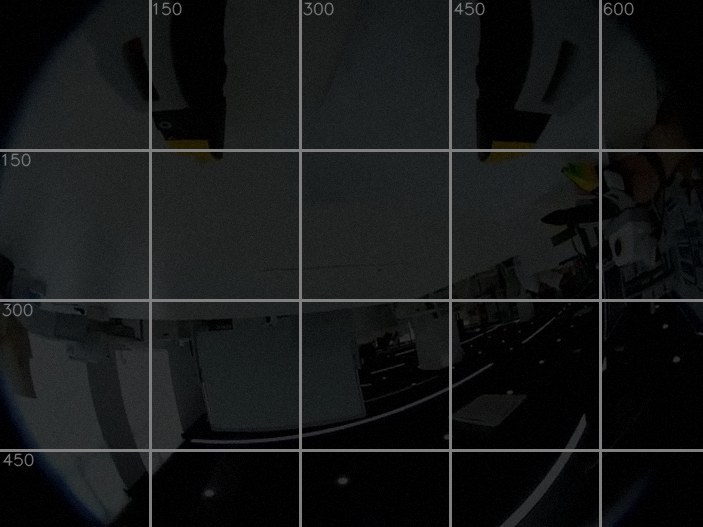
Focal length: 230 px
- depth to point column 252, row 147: 12.9 centimetres
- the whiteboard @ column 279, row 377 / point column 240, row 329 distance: 33.7 centimetres
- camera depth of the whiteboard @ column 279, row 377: 107.3 centimetres
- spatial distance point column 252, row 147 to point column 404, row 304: 374.9 centimetres
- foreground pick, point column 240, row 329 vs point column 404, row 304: point column 240, row 329
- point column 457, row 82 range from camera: 9.6 centimetres
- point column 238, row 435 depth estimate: 311.9 centimetres
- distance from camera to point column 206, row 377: 97.2 centimetres
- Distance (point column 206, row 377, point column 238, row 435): 374.4 centimetres
